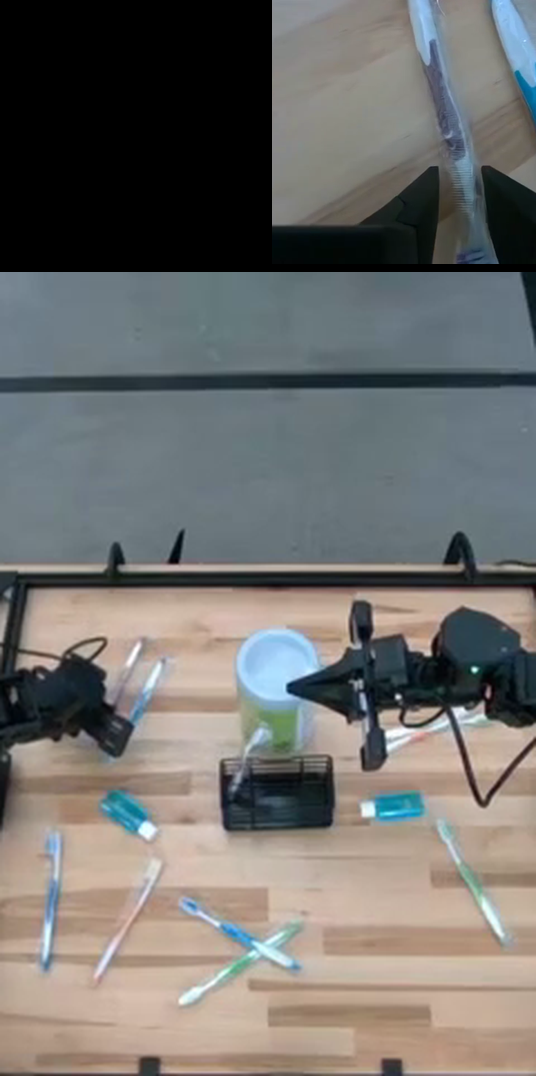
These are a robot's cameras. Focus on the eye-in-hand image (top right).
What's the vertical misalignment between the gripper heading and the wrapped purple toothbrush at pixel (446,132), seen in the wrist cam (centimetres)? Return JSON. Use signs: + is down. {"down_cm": -1.7}
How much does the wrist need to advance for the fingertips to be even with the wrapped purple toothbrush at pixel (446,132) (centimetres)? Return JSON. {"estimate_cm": 1.2}
